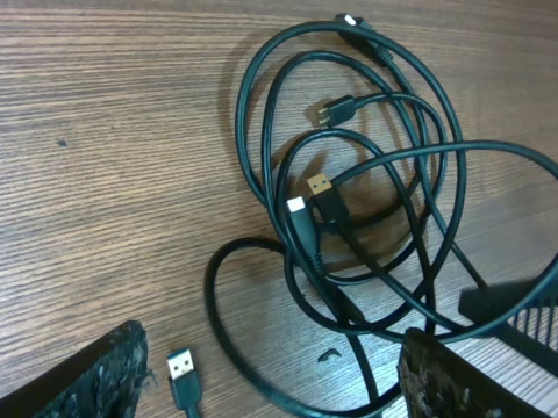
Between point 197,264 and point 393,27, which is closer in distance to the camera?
point 197,264

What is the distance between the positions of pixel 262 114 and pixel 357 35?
0.080 m

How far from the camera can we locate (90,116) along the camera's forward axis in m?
0.183

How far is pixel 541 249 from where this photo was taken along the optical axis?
37.7cm

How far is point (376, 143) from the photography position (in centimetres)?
27.0

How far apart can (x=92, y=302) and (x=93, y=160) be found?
0.070m

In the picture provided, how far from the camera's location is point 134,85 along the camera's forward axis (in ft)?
0.631

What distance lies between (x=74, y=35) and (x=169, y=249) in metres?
0.114

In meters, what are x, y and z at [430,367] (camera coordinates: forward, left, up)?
(0.077, -0.031, -0.033)

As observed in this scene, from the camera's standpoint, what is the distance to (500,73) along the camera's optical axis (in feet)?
1.113

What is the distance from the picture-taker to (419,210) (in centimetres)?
29.2

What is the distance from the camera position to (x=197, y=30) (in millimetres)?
207

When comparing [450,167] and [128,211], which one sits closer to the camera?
[128,211]

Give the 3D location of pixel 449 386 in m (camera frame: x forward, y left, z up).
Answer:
(0.070, -0.032, -0.033)

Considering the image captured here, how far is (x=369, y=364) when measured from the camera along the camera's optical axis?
27.1 centimetres

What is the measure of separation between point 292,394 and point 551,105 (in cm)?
37.9

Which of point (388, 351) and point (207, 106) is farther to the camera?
point (388, 351)
